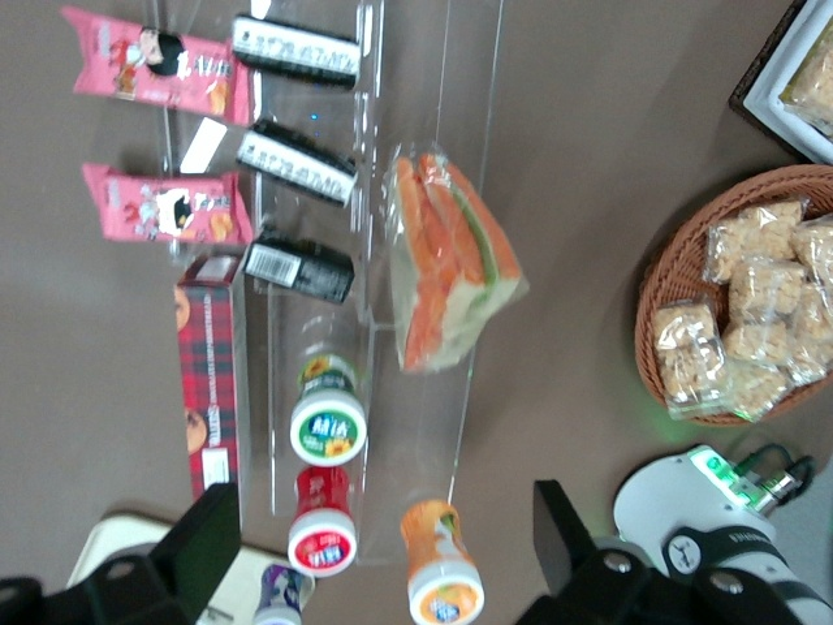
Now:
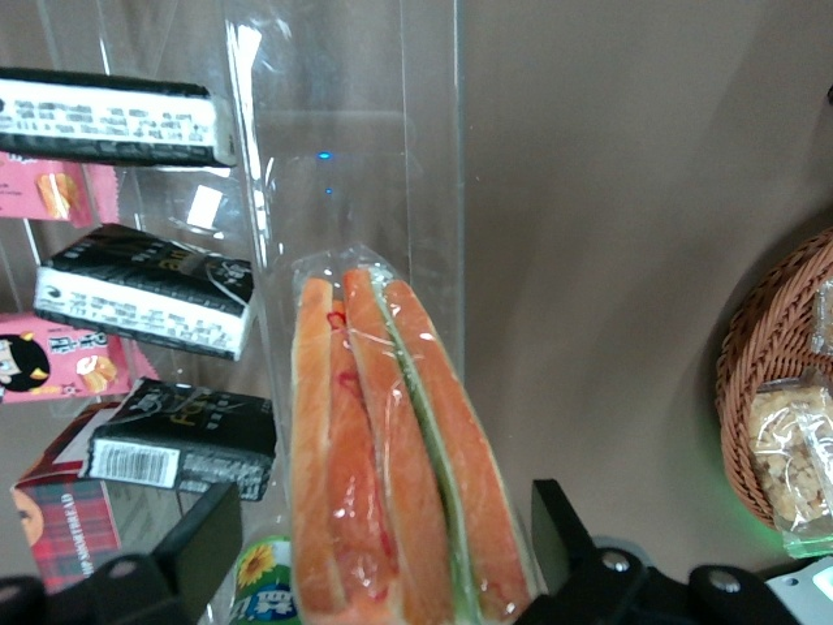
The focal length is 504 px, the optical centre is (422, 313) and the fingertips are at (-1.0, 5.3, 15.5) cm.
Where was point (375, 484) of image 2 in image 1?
[449, 238]
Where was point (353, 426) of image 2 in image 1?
[434, 220]
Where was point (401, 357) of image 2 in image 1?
[457, 195]
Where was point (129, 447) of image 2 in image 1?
[272, 254]
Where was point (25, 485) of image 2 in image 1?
[183, 284]
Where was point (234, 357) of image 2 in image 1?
[343, 204]
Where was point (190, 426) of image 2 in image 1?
[305, 249]
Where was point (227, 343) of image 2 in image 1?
[342, 194]
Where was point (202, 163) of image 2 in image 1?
[346, 84]
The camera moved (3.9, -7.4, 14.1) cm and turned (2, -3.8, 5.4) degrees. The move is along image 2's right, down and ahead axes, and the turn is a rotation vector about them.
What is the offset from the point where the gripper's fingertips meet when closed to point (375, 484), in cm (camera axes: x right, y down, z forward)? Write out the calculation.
Match in image 1: (449, 238)
Lens distortion: small
With the camera's turn undone = (449, 238) rotated by (-2, 3.8, -5.4) degrees = (476, 252)
Shift in y = 252 - 484 = -232 px
Pixels from centre = 252 - 313 = -61 px
Depth = (focal length × move down - pixels from centre × move ahead) / shift = (504 × (-7.4) - (-61) × 14.1) / (-232) = (-3729.6 - (-860.1)) / (-232) = -2869.5 / (-232) = 12.4 cm
Right of the camera = (x - centre x) × depth / focal length = (375 - 422) × 12.4 / 504 = -1.2 cm
Down from the camera = (y - centre y) × depth / focal length = (484 - 313) × 12.4 / 504 = 4.2 cm
Offset = (right, down, depth) - fingertips = (-1.2, 4.2, 12.4) - (-1.0, 5.3, 15.5) = (-0.2, -1.1, -3.1) cm
Would the fingertips close on that exact spot? maybe
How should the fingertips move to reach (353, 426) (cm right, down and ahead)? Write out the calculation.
Match in image 1: (434, 220)
Lens distortion: small
With the camera's turn undone = (434, 220) rotated by (-2, 3.8, -5.4) degrees = (459, 236)
Shift in y = 236 - 426 = -190 px
Pixels from centre = 236 - 313 = -77 px
Depth = (focal length × move down - pixels from centre × move ahead) / shift = (504 × (-7.4) - (-77) × 14.1) / (-190) = (-3729.6 - (-1085.7)) / (-190) = -2643.9 / (-190) = 13.9 cm
Right of the camera = (x - centre x) × depth / focal length = (353 - 422) × 13.9 / 504 = -1.9 cm
Down from the camera = (y - centre y) × depth / focal length = (426 - 313) × 13.9 / 504 = 3.1 cm
Offset = (right, down, depth) - fingertips = (-1.9, 3.1, 13.9) - (-1.0, 5.3, 15.5) = (-0.9, -2.2, -1.6) cm
Would the fingertips close on that exact spot? no
